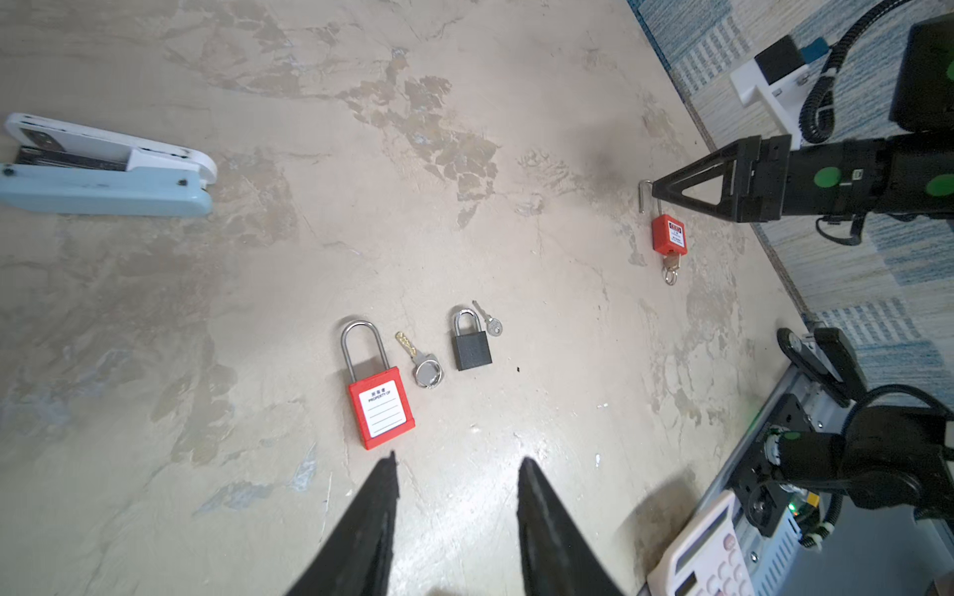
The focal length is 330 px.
Relative to the red padlock at (379, 398), is a leftward gripper move in the camera view a move away from or toward it?

toward

Suppose someone nudged the red padlock at (379, 398) closer to the gripper. In the camera's view, would it shift right or left?

right

